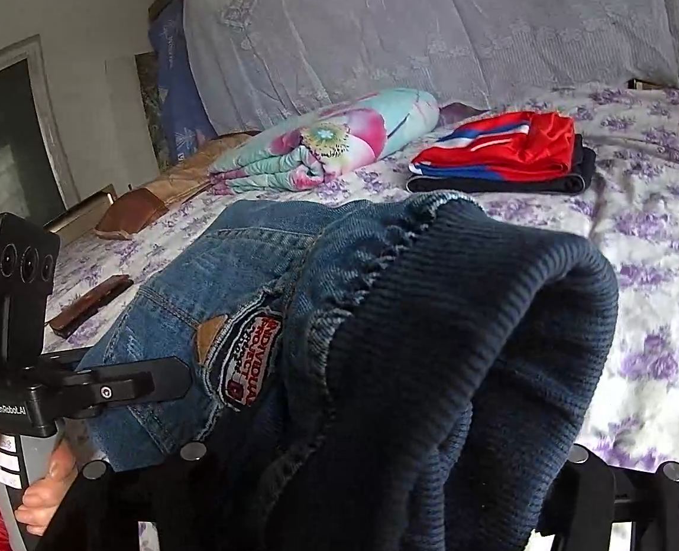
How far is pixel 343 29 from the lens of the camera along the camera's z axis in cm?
82.9

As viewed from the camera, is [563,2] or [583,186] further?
[563,2]

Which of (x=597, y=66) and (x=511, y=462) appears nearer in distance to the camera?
(x=511, y=462)

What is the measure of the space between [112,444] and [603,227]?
16.97 inches

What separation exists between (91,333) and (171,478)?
0.425 meters

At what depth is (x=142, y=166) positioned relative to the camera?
1694 mm

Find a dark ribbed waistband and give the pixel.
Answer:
(442, 387)

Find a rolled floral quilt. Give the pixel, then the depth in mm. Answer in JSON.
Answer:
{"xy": [325, 137], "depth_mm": 608}

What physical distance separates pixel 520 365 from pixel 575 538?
0.141 feet

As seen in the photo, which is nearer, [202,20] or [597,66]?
[597,66]

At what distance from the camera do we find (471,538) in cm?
6.8

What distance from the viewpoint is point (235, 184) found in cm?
79.6

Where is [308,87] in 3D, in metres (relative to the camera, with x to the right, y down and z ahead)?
(-0.109, -0.572, 1.010)

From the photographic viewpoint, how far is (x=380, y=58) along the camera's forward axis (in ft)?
2.738

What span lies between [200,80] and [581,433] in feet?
4.818

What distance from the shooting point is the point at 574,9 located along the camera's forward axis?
46.3cm

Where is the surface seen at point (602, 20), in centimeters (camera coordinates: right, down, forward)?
(48.1, -51.0, 43.3)

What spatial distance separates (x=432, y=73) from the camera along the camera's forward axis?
785 millimetres

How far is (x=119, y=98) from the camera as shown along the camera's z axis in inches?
58.95
